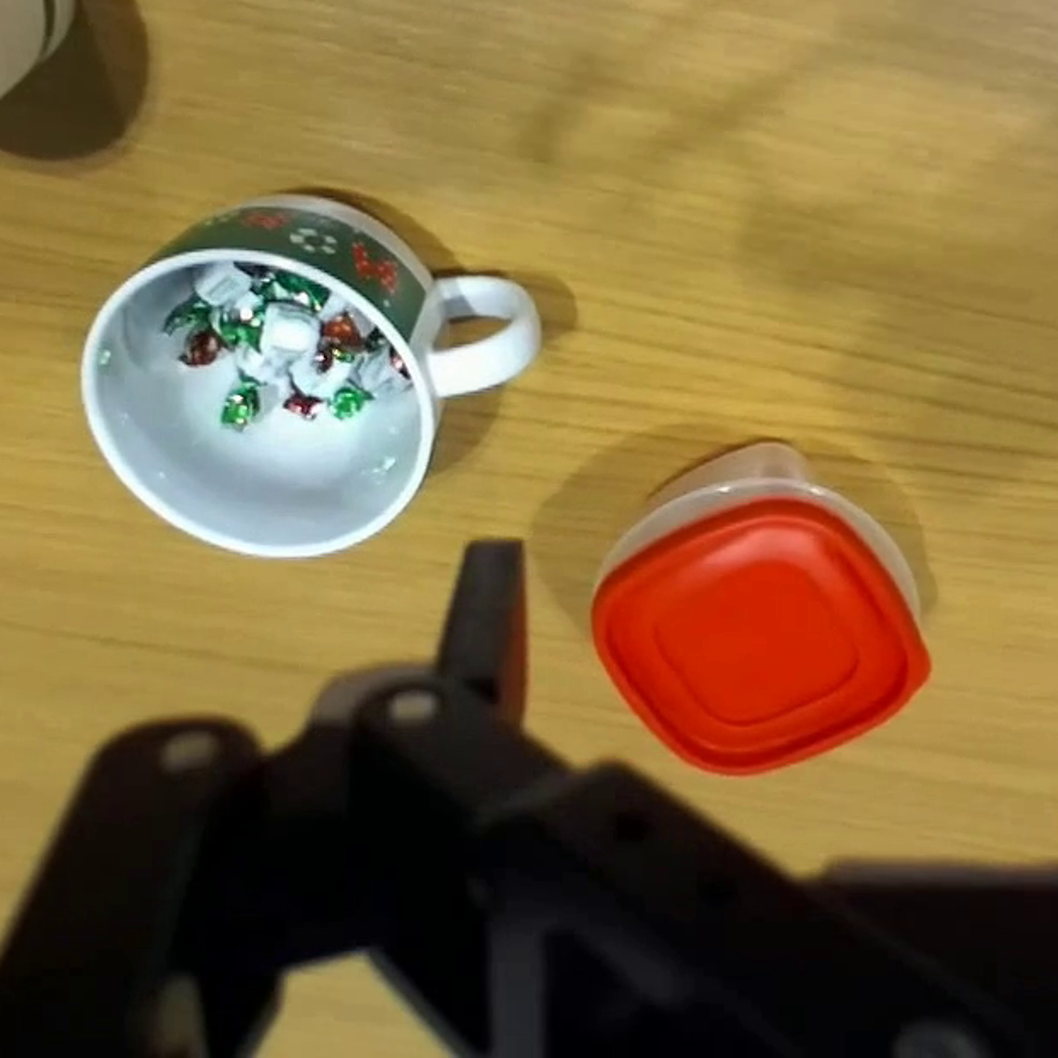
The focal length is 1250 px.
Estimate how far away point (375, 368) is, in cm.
48.9
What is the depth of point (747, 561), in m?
0.458
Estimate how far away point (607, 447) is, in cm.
53.0
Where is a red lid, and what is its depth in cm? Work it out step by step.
Pixel: (760, 634)
Edge pixels: (629, 701), (887, 572)
Size in pixels = √((887 − 629)² + (701 − 572)²) = 288 px
True size ≈ 11.3 cm
Distance from the camera = focal length × true size ÷ size in pixels = 1250 × 11.3 ÷ 288 = 49.0 cm
